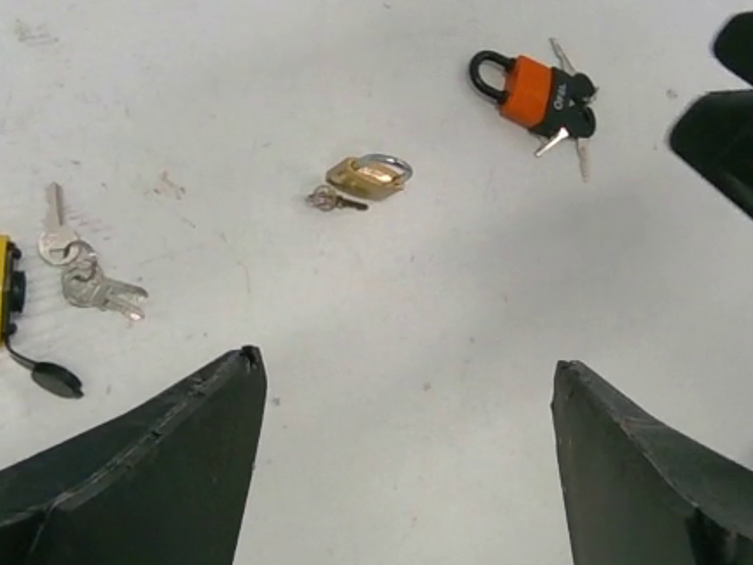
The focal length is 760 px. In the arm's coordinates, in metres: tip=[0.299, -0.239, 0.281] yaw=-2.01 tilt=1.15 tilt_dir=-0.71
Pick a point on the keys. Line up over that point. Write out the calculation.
Keys: pixel (88, 277)
Going straight down, the gripper lands at: (147, 403)
Error right in the picture ≈ -0.033 m
Error up in the picture ≈ 0.061 m
Picture right, in the arm's axes = (cos(yaw), sin(yaw)) = (cos(-2.01), sin(-2.01)) = (-0.425, -0.905)
Picture up, in the arm's axes = (-sin(yaw), cos(yaw)) = (0.905, -0.425)
Move = error right × picture right + error up × picture up = -0.033 × (-0.425, -0.905) + 0.061 × (0.905, -0.425) = (0.069, 0.004) m
Target = tip + move = (0.299, -0.239) + (0.069, 0.004) = (0.368, -0.235) m
Distance to move = √(0.069² + 0.004²) = 0.069 m
Already lined up (within 0.02 m)? 0.069 ≥ 0.02, so no
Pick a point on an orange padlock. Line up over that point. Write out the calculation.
Orange padlock: pixel (533, 90)
Going straight down, the gripper lands at: (147, 403)
Error right in the picture ≈ 0.227 m
Error up in the picture ≈ 0.211 m
Picture right, in the arm's axes = (cos(yaw), sin(yaw)) = (cos(-2.01), sin(-2.01)) = (-0.425, -0.905)
Picture up, in the arm's axes = (-sin(yaw), cos(yaw)) = (0.905, -0.425)
Move = error right × picture right + error up × picture up = 0.227 × (-0.425, -0.905) + 0.211 × (0.905, -0.425) = (0.094, -0.295) m
Target = tip + move = (0.299, -0.239) + (0.094, -0.295) = (0.393, -0.534) m
Distance to move = √(0.094² + (-0.295)²) = 0.310 m
Already lined up (within 0.02 m)? 0.310 ≥ 0.02, so no
